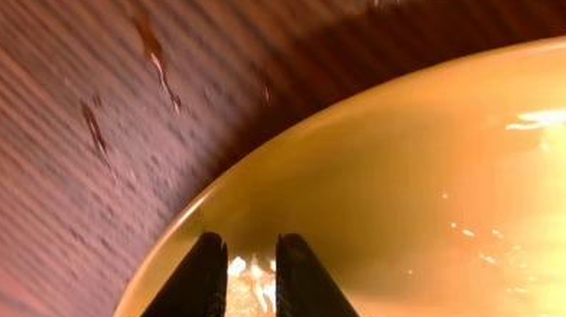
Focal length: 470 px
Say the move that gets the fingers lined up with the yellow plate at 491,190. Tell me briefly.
4.6 centimeters to the right and 1.7 centimeters up, roughly.
